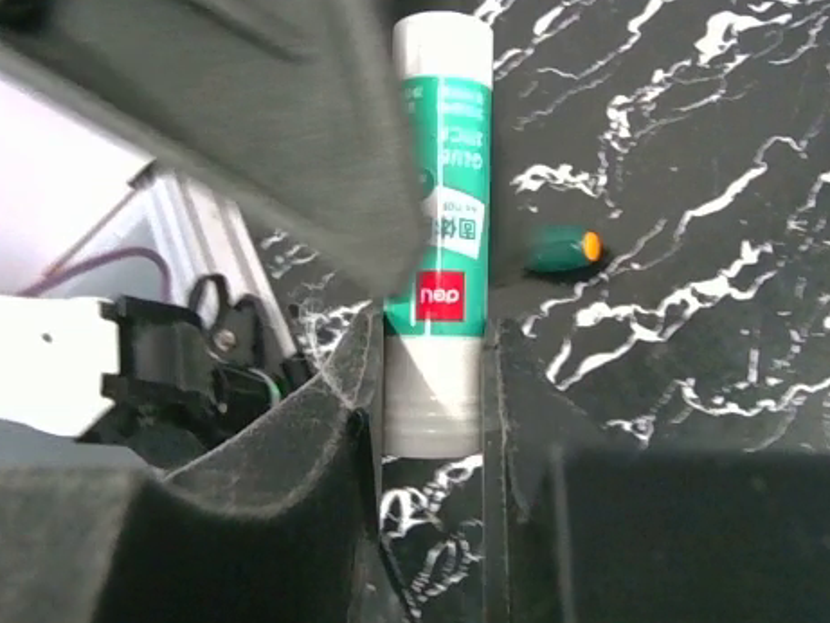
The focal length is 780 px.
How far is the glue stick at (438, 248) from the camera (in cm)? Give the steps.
True span: about 8.0 cm
Edge pixels: (432, 458), (446, 13)
Apparent span = sqrt((446 - 432)^2 + (458 - 13)^2) = 445 px
Depth = focal length * true span / apparent span = 780 * 8.0 / 445 = 14.0 cm
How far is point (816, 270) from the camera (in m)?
0.406
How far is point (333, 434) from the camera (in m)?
0.088
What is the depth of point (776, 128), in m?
0.445
